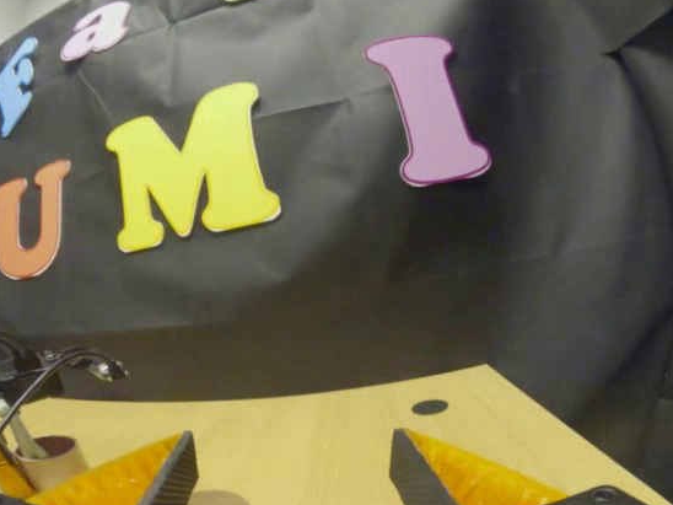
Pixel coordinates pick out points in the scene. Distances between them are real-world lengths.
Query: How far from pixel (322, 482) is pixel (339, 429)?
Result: 14.0 cm
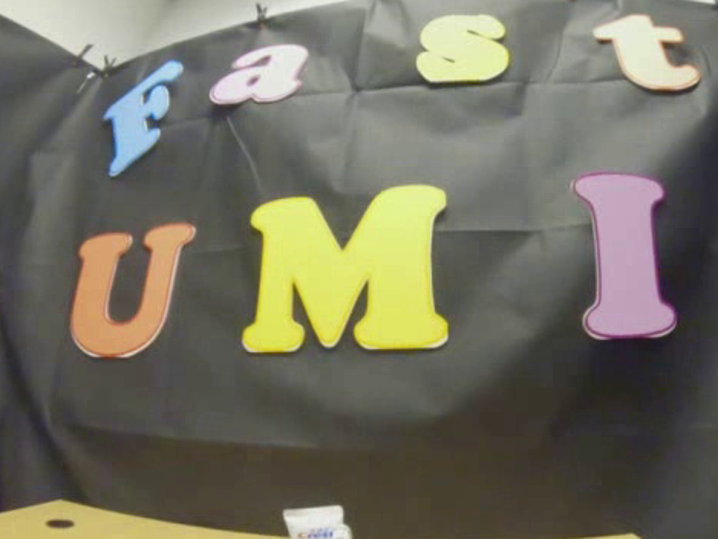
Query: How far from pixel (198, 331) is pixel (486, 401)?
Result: 54.8 cm
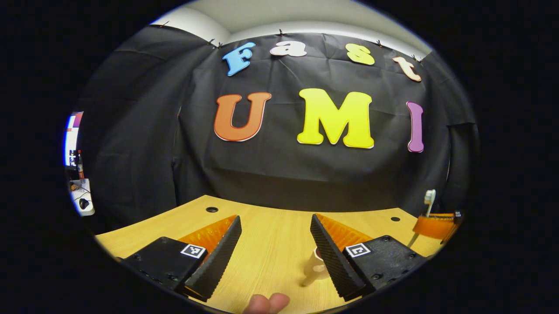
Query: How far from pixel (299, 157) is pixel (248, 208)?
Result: 31.5 cm
